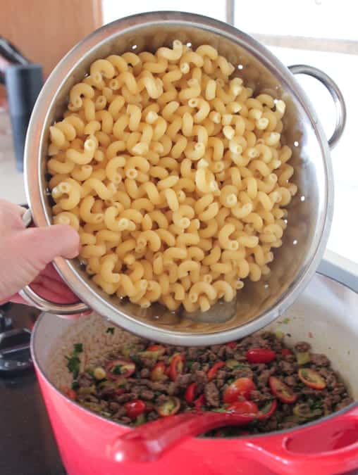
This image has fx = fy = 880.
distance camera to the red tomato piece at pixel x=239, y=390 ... 720 mm.
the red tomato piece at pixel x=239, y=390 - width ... 17 mm.
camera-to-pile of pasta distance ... 678 mm.
